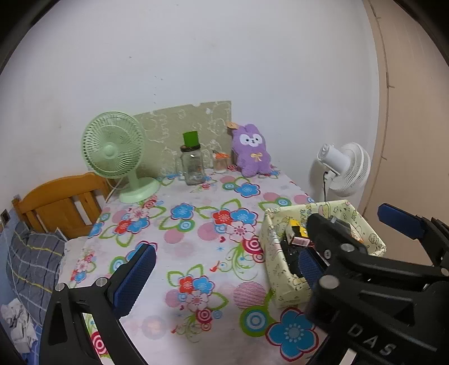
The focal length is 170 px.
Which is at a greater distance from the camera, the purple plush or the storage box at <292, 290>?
the purple plush
